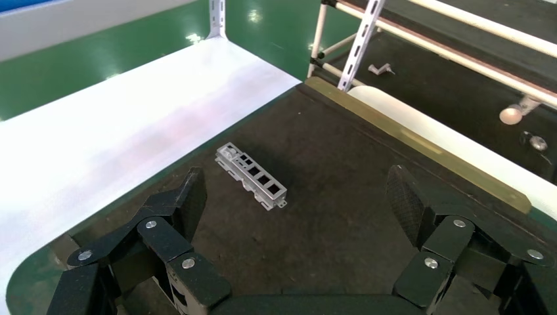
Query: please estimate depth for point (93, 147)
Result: roughly 57.7 centimetres
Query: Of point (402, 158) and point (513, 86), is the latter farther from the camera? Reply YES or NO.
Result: YES
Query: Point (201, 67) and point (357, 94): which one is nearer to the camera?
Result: point (357, 94)
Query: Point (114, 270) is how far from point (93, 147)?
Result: roughly 58.4 centimetres
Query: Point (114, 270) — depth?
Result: roughly 9.5 centimetres
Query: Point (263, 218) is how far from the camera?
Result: roughly 39.2 centimetres
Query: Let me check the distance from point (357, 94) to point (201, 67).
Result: roughly 42.4 centimetres
